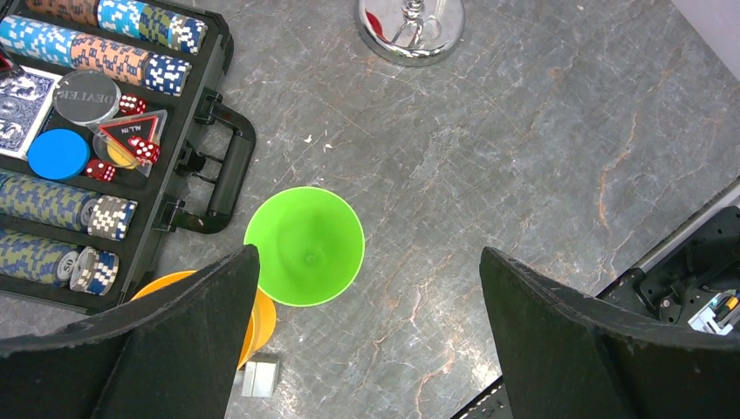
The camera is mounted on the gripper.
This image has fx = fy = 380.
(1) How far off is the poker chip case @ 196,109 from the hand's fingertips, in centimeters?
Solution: About 32.6 cm from the poker chip case @ 196,109.
